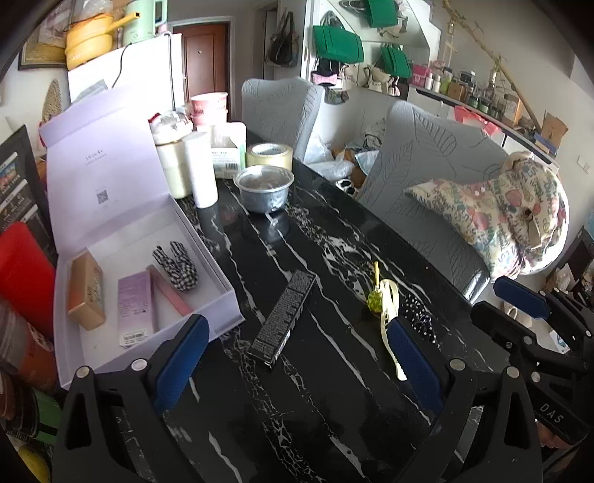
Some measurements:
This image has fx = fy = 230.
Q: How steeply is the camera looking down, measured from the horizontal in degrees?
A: 43 degrees
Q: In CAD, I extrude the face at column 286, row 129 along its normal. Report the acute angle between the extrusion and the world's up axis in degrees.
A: 73 degrees
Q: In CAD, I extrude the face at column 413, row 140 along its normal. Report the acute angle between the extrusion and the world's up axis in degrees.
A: 66 degrees
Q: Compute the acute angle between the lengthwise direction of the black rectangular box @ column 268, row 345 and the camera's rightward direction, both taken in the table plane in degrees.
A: 65 degrees
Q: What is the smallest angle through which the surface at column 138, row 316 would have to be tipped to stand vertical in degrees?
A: 83 degrees
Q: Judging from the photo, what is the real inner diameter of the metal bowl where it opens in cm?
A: 8.8 centimetres
